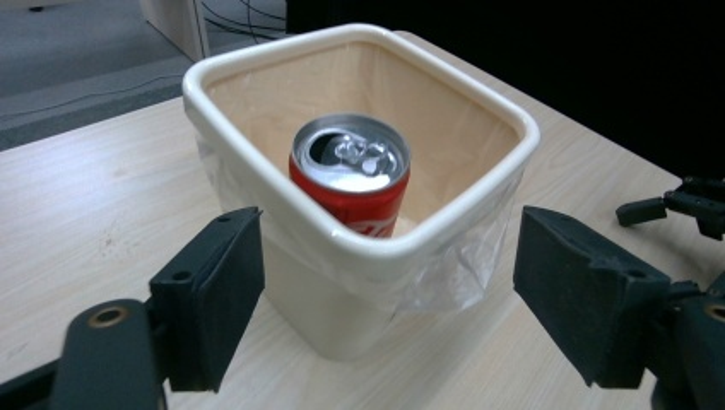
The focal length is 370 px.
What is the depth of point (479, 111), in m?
0.240
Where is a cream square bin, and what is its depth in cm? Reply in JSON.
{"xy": [359, 248], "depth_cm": 14.1}
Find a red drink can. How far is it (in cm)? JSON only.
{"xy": [353, 175], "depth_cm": 16.2}
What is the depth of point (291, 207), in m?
0.151
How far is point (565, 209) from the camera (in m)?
0.394
